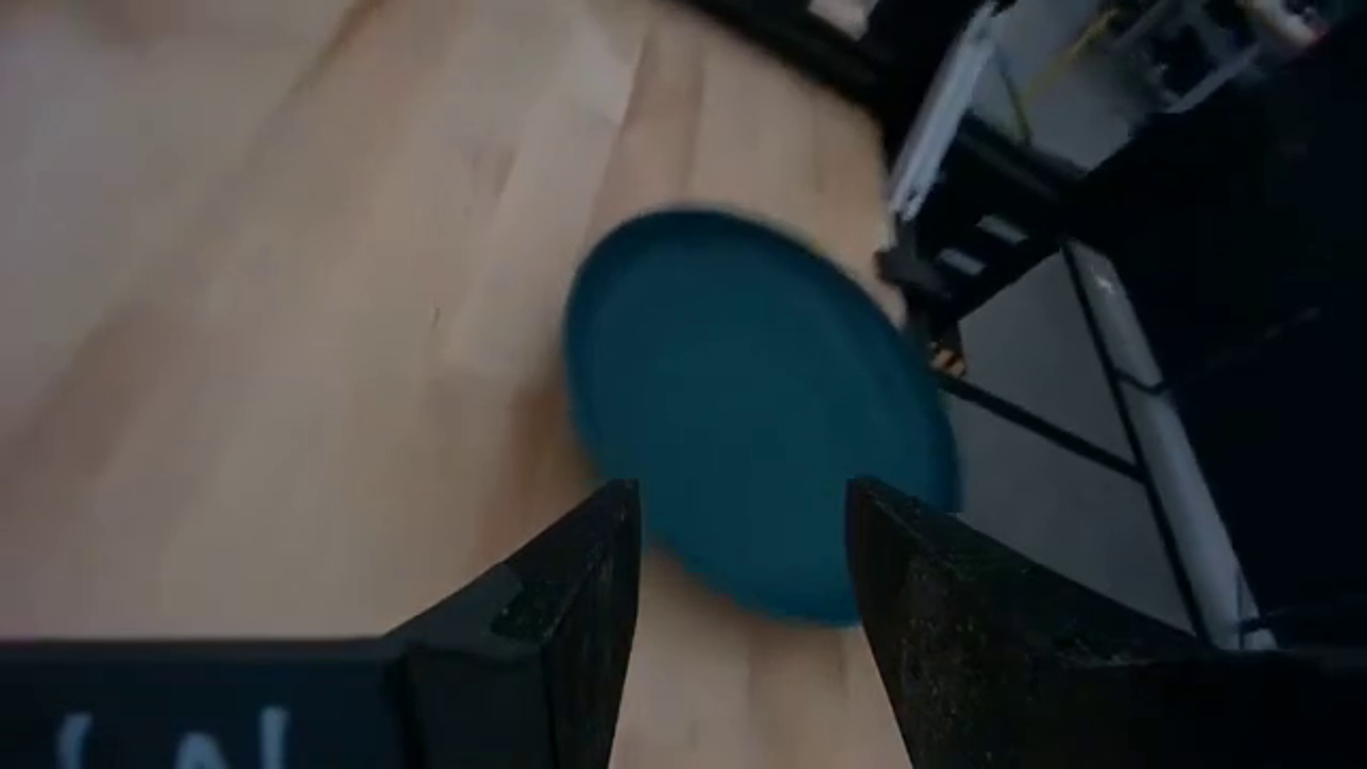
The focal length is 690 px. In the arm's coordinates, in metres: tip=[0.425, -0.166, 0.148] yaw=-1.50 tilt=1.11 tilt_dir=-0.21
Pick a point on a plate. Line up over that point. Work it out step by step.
Plate: at (748, 406)
Spot straight below the gripper: (484, 724)
Error right in the image ≈ 0.088 m
Error up in the image ≈ 0.141 m
Image right, in the arm's axes = (cos(yaw), sin(yaw)) = (cos(-1.50), sin(-1.50)) = (0.071, -0.997)
Image up, in the arm's axes = (-sin(yaw), cos(yaw)) = (0.997, 0.071)
Move = error right × image right + error up × image up = 0.088 × (0.071, -0.997) + 0.141 × (0.997, 0.071) = (0.147, -0.078) m
Target = tip + move = (0.425, -0.166) + (0.147, -0.078) = (0.572, -0.244) m
Distance to move = √(0.147² + (-0.078)²) = 0.166 m
Already lined up (within 0.02 m)? 0.166 ≥ 0.02, so no
